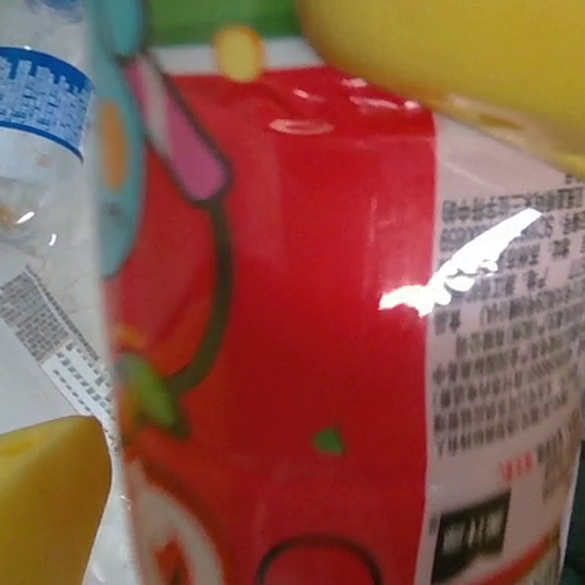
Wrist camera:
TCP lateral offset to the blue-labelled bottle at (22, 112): left 14.6 centimeters
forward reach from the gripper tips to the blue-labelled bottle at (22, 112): 18.7 centimeters
